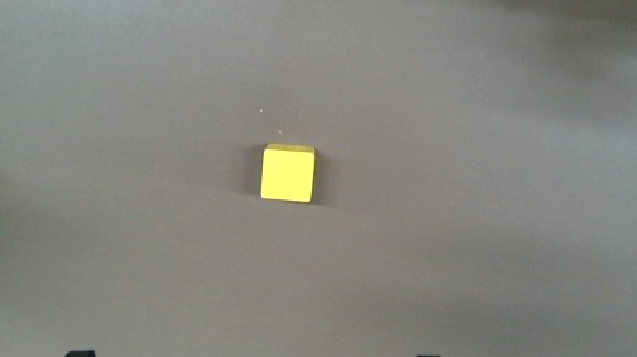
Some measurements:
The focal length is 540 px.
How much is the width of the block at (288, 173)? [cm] 4.9 centimetres
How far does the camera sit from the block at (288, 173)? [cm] 52.9 centimetres
